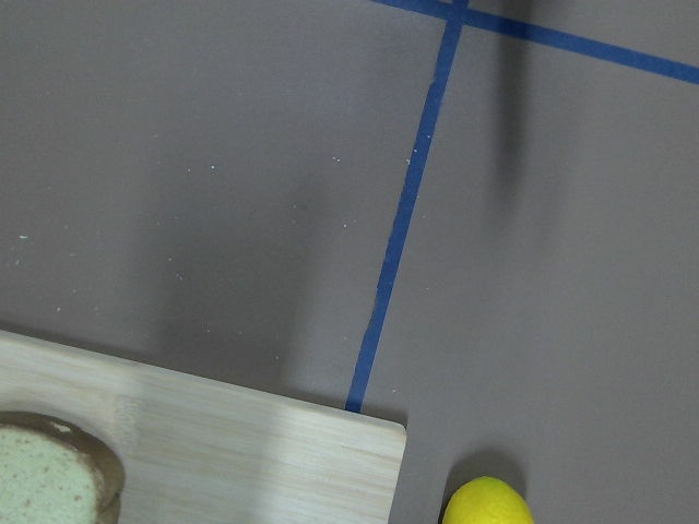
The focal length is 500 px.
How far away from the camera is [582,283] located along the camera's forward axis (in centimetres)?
31.8

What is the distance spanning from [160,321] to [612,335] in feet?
0.95

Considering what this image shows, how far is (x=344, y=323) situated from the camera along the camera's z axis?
322 millimetres

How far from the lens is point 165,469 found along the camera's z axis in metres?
0.32

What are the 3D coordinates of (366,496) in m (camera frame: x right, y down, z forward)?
(0.010, 0.146, 0.312)

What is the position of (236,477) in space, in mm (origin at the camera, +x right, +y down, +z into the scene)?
(-71, 135, 314)

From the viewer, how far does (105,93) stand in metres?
0.32

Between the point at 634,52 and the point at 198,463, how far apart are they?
0.37m

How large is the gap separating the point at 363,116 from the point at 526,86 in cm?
10.3

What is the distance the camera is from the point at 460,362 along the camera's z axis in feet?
1.06

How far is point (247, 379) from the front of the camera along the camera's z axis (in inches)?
12.79

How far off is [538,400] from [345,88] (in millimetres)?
232

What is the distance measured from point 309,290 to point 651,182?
0.23 m

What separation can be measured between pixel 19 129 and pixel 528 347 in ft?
1.16

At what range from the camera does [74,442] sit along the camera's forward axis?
0.30 m

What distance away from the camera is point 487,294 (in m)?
0.32

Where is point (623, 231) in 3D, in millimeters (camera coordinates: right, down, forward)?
(171, -18, 316)

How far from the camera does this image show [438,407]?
0.32 m
